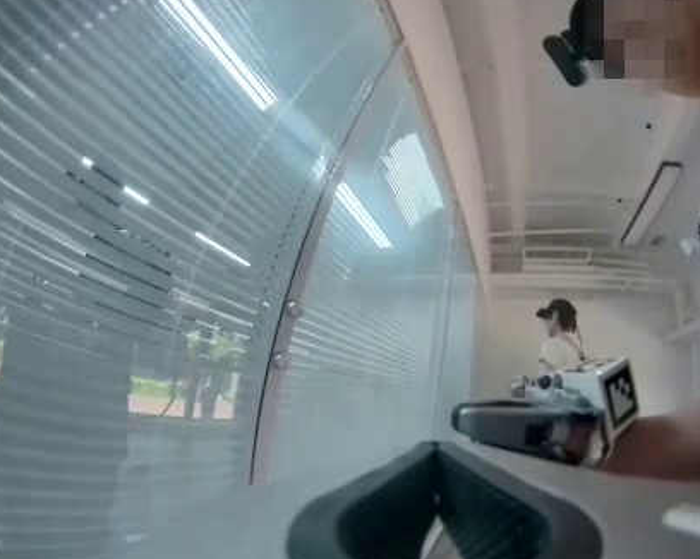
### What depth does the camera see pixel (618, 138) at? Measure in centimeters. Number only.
154.7

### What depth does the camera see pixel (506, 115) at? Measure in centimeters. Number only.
198.3

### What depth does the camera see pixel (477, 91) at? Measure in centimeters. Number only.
198.4

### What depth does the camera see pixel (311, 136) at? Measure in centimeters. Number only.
58.1

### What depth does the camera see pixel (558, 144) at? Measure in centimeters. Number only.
199.4

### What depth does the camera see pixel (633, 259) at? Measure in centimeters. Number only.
223.8

